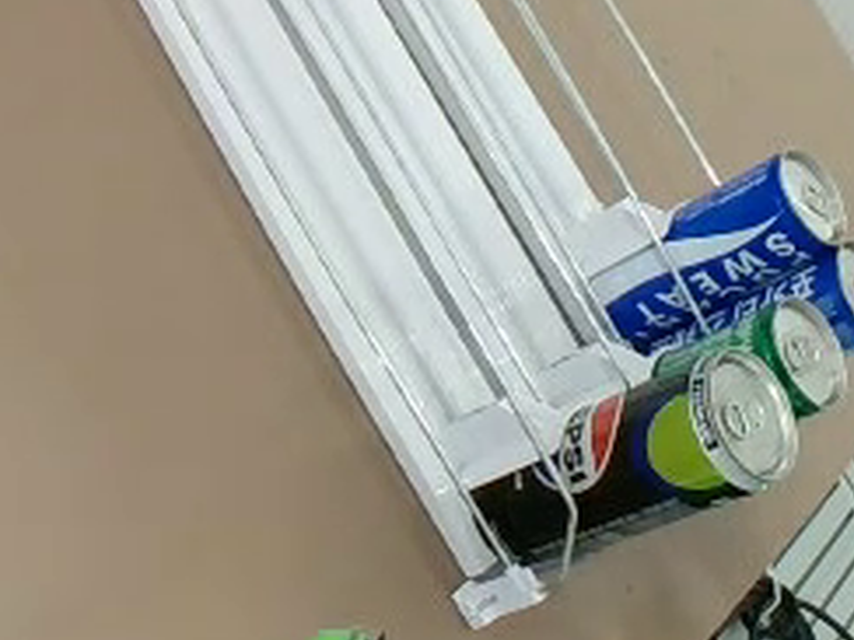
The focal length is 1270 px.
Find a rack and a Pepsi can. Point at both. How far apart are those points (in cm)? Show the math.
Rack: at (439, 225), depth ~ 59.7 cm
Pepsi can: at (764, 225), depth ~ 58.3 cm
Offset in the image plane ~ 15.2 cm
Depth offset = 59.7 - 58.3 = 1.4 cm
Distance = sqrt(offset in the image plane**2 + depth offset**2) = sqrt(15.2**2 + 1.4**2) = 15.3 cm
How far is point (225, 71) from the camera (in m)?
0.538
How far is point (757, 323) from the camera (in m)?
0.522
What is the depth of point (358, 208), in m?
0.564
